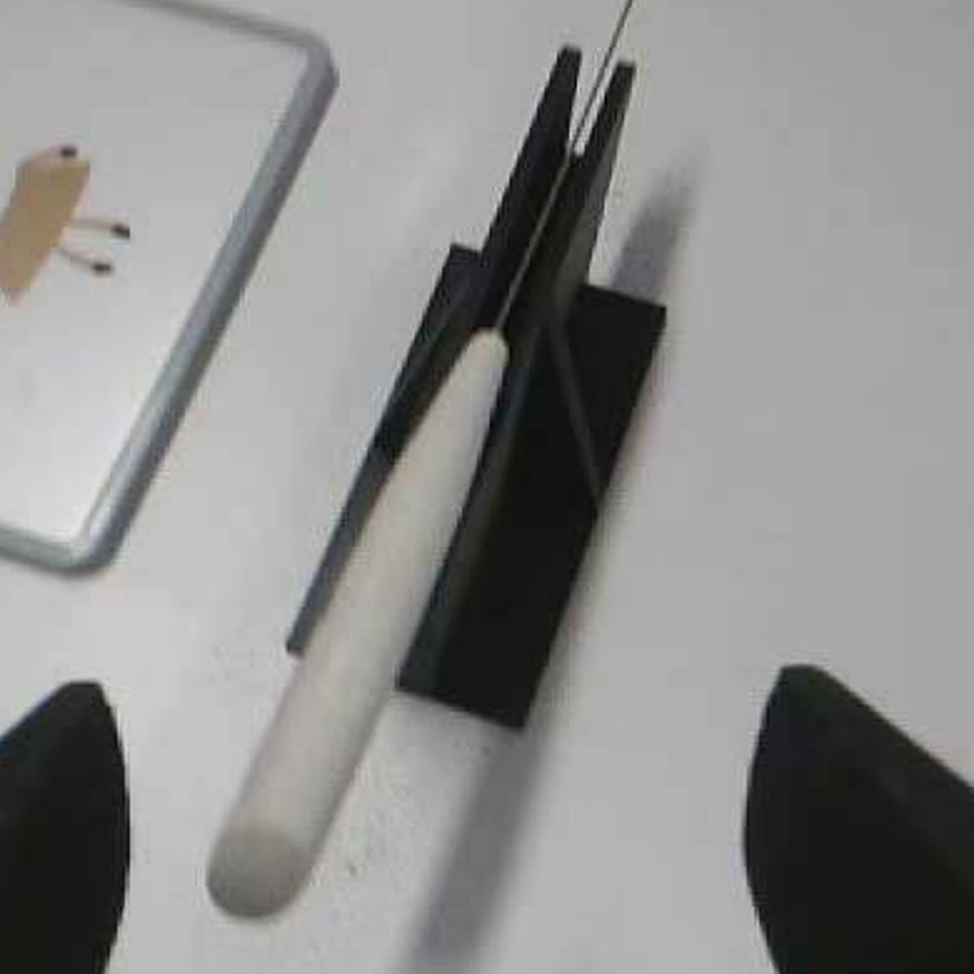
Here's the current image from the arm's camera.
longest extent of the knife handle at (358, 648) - 13.0 centimetres
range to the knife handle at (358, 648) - 23.6 centimetres
